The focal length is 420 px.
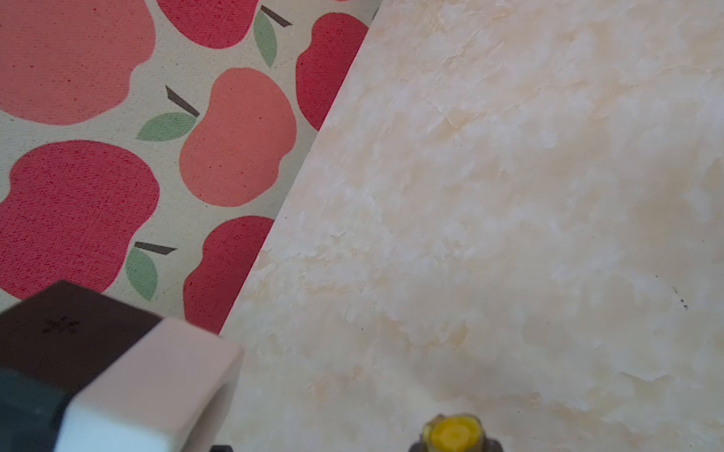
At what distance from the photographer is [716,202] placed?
8.42 inches

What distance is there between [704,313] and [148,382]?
256 mm

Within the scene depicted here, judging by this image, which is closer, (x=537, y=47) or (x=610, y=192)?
(x=610, y=192)

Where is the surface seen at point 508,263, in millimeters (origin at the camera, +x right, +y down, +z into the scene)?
(116, 27, 310)

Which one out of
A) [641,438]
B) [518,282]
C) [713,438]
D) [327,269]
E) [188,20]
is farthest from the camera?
[188,20]

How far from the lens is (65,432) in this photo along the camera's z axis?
3.58 inches

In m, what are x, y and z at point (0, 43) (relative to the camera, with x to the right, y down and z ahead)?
(-0.348, -0.171, 0.507)

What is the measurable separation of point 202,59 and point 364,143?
0.793 ft

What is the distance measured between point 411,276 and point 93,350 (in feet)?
0.998

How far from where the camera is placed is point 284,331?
19.80 inches

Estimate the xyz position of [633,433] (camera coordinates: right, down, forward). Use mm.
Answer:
(152, 110, 208)

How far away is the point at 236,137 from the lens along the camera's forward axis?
0.641m

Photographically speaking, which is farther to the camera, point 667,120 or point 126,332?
point 667,120

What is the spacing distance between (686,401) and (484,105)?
291mm

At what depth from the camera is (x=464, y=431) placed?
3.39 inches

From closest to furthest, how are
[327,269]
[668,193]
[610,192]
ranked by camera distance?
[668,193] < [610,192] < [327,269]

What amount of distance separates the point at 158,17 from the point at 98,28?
62 millimetres

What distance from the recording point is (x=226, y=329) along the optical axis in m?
0.604

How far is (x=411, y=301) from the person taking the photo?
0.374m

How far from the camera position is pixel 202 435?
0.113 metres

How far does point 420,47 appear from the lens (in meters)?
0.524

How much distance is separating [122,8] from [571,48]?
503mm

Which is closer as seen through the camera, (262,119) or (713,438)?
(713,438)
